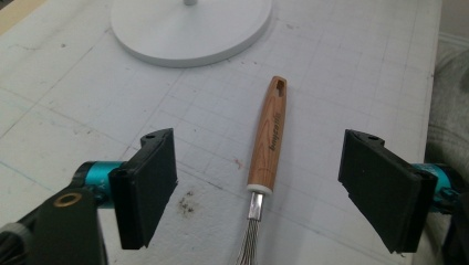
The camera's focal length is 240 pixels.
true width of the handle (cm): 2.1
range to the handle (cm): 19.2
